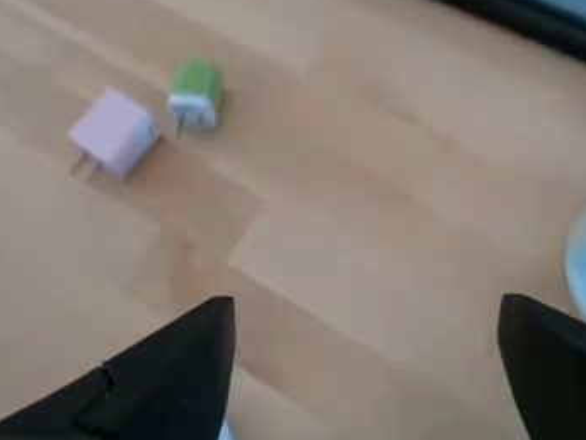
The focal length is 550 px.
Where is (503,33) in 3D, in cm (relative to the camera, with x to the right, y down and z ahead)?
(14.9, -13.2, 38.4)

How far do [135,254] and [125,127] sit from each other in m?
0.081

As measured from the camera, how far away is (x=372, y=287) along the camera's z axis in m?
0.331

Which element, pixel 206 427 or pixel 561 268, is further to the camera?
pixel 561 268

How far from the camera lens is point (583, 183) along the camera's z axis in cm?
33.9

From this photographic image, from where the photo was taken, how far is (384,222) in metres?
0.344

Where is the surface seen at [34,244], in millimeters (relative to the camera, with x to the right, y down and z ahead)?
(-166, 16, 364)

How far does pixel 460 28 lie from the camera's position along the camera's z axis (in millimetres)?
389

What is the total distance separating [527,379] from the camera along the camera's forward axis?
9.2 cm

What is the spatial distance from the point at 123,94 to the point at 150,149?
0.166 ft

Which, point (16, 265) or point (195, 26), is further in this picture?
point (195, 26)

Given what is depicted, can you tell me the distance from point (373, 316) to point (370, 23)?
21.3cm

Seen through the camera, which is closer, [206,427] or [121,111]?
[206,427]

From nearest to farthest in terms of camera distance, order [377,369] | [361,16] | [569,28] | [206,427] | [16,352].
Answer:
[206,427] → [377,369] → [16,352] → [569,28] → [361,16]

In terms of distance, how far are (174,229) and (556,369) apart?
299 millimetres

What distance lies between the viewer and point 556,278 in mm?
320

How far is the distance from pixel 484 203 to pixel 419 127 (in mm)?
67

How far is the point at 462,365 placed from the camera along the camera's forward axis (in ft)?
1.012

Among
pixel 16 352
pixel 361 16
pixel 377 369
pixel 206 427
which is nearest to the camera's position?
pixel 206 427

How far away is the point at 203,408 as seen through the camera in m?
0.087

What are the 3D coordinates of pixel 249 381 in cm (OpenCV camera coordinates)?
(-2.5, 9.3, 31.9)

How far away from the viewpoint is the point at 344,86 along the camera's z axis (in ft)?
1.255

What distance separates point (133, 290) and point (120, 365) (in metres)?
0.281
